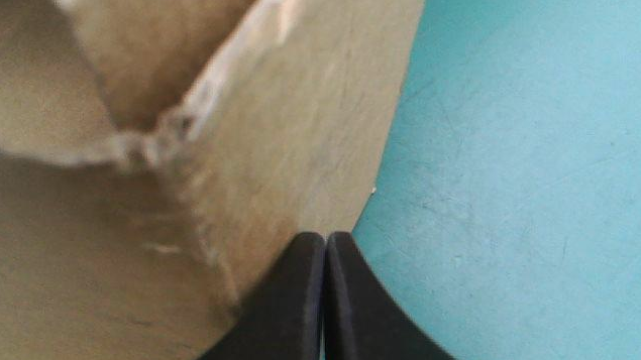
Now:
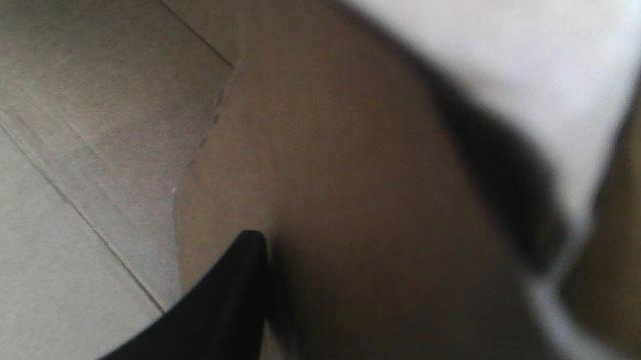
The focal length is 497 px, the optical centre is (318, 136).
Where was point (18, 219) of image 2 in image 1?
out of view
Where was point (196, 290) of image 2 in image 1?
on the gripper
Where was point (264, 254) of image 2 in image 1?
on the gripper
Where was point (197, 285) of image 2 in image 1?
on the gripper
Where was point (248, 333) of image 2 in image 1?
on the gripper
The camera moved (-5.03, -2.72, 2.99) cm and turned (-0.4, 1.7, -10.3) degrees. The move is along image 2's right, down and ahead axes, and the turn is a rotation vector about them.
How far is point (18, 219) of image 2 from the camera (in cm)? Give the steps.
Match in image 1: out of view, so can't triangulate
Depth by eye ~ 22.7 cm
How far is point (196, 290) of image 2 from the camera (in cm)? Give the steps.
Match in image 1: it moves with the camera, so can't triangulate
Depth by eye ~ 8.9 cm
